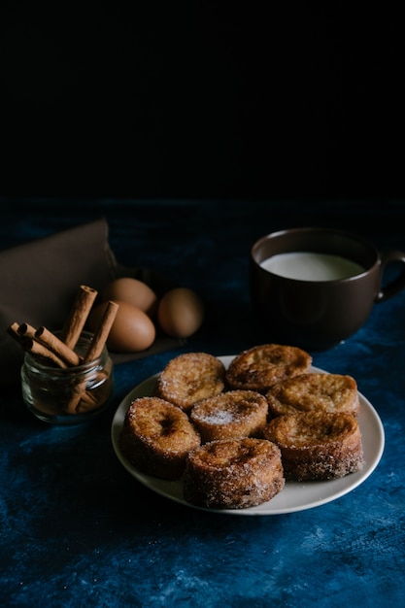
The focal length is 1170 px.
Is the distance from the camera to the brown egg @ [125, 327] smaller than the distance from the camera to the white ceramic plate?
Answer:
no
For this image, is the cinnamon stick in jar @ [78, 316] less than 27 inches away from the camera?
Answer:
no
Determine whether the point at [166, 389] or the point at [355, 249] is closer to the camera.
Answer:
the point at [166, 389]
I want the one farther from the camera, the cinnamon stick @ [93, 355] or the point at [197, 284].
Answer:
the point at [197, 284]
Give me the depth of the glass jar @ [68, 387]. A rough figure will do.
Answer:
37 inches
Distance of the point at [339, 419] from the lens? A rough figure will do.
Answer:
34 inches
Not the pixel distance, the real one: how far is the cinnamon stick in jar @ [78, 316] from the brown egg @ [125, 327]? A rough figure will do.
Answer:
3 inches
